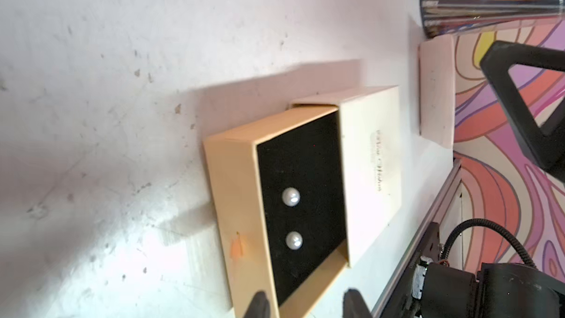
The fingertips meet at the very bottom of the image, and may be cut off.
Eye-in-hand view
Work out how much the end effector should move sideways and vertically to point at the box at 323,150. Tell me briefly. You'd go 1.1 cm right and 0.7 cm up.
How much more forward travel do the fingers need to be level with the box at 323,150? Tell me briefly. 7.9 cm forward.
